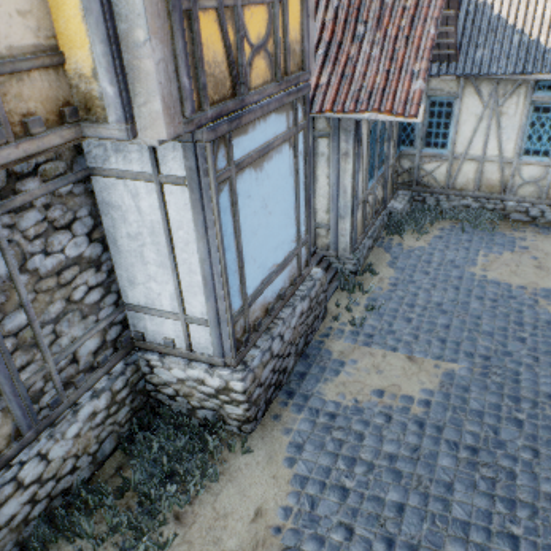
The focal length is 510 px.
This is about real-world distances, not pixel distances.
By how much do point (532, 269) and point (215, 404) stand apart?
782cm

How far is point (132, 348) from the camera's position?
718 cm

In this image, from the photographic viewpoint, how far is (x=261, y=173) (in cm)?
675

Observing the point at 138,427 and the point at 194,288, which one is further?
the point at 138,427

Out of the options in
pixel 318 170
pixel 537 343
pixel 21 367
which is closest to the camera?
pixel 21 367

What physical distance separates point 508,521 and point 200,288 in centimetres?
459

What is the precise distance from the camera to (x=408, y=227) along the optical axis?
12.9 m

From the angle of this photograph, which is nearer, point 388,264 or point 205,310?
point 205,310

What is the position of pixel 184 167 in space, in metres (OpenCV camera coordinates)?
(-0.93, -1.08, 5.59)

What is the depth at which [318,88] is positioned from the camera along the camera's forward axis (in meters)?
9.51

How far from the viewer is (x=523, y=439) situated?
21.5 feet

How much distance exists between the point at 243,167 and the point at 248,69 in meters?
1.11

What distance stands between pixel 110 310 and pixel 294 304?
2790 millimetres

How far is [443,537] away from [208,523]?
2723 mm

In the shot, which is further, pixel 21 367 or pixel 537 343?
pixel 537 343

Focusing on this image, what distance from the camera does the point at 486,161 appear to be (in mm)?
13244

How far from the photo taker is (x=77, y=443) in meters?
6.12

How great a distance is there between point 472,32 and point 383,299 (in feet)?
23.1

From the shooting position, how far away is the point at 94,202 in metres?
6.31

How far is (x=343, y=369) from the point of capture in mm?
8133

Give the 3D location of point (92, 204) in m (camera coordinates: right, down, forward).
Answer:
(-2.12, -0.79, 6.29)

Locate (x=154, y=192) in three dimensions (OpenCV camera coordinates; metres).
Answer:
(-1.33, -0.87, 5.95)

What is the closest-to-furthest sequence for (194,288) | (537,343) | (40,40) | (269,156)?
(40,40) → (194,288) → (269,156) → (537,343)
